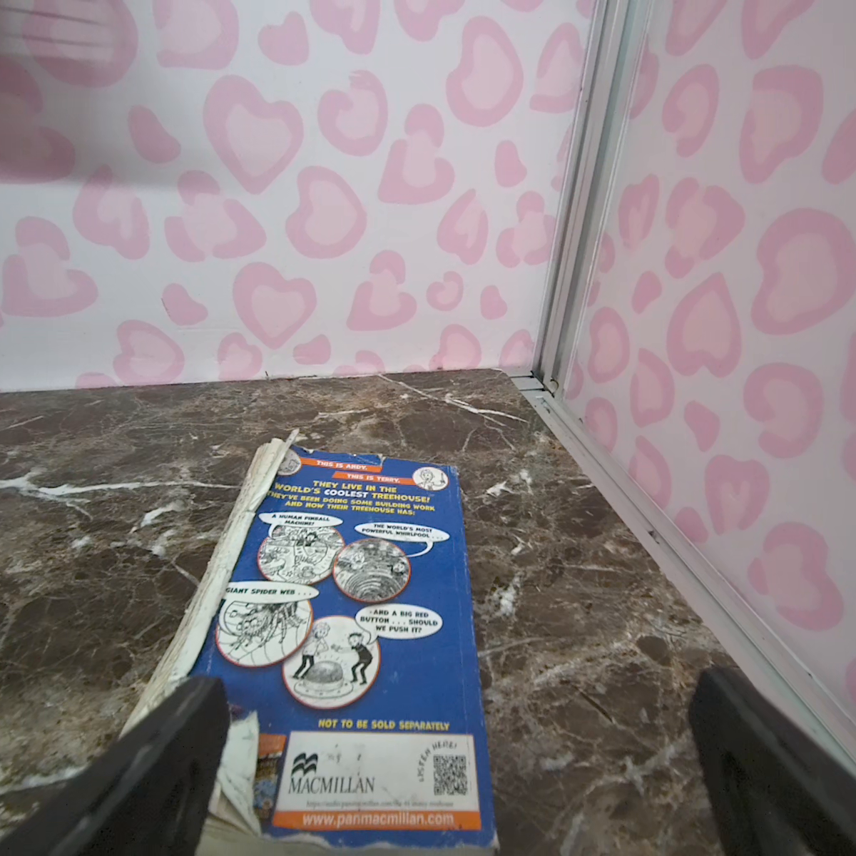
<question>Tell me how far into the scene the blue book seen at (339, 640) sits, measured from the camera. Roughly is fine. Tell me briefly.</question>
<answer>Looks like 20 cm.</answer>
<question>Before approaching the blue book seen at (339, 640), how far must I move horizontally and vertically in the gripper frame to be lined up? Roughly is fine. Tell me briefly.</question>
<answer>Move 5 cm to the left and 8 cm down.</answer>
